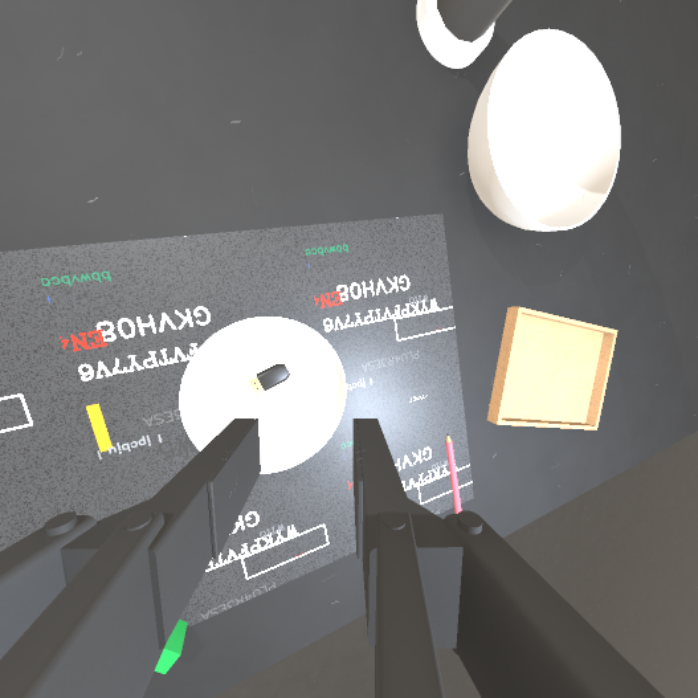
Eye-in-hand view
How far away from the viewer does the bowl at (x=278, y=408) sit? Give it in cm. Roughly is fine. 30cm
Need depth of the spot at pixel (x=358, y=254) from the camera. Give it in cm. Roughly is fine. 31cm
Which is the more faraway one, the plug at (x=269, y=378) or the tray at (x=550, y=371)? the tray
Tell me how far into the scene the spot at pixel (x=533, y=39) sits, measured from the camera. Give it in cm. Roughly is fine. 27cm
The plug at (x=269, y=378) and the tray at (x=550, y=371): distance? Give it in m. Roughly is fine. 0.40m
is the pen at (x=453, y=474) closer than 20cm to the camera no
